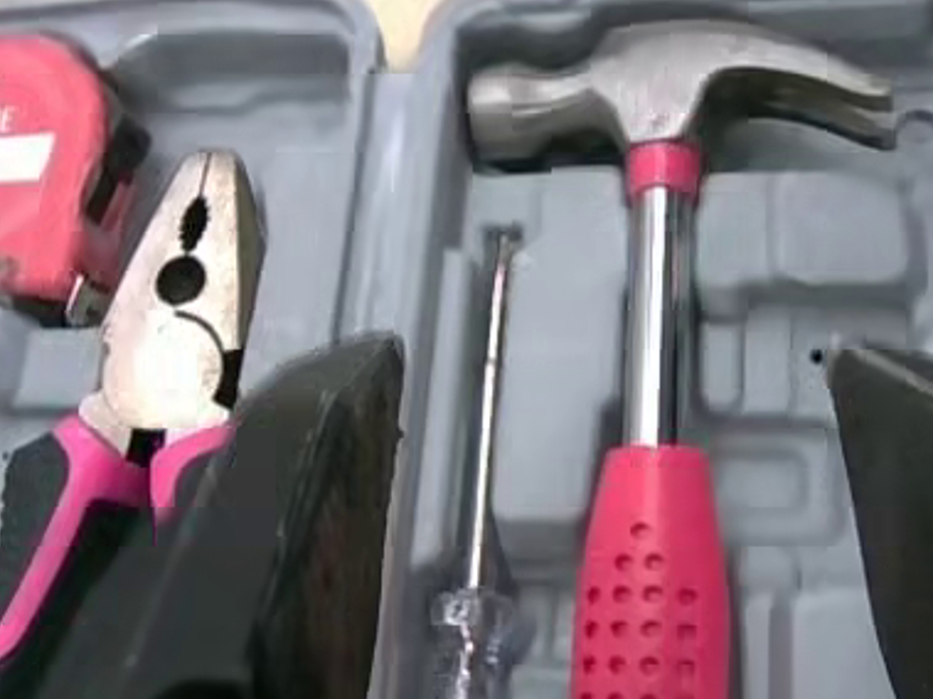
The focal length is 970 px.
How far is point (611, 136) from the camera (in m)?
0.167
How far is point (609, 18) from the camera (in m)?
0.169
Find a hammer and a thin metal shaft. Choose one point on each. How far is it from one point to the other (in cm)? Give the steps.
Hammer: pixel (658, 79), depth ≈ 16.1 cm
Thin metal shaft: pixel (658, 335), depth ≈ 15.2 cm
Difference in the image plane ≈ 4.3 cm
Depth difference = 16.1 - 15.2 = 0.9 cm
Distance = √(difference in the image plane² + depth difference²) = √(4.3² + 0.9²) = 4.4 cm
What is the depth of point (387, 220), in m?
0.166
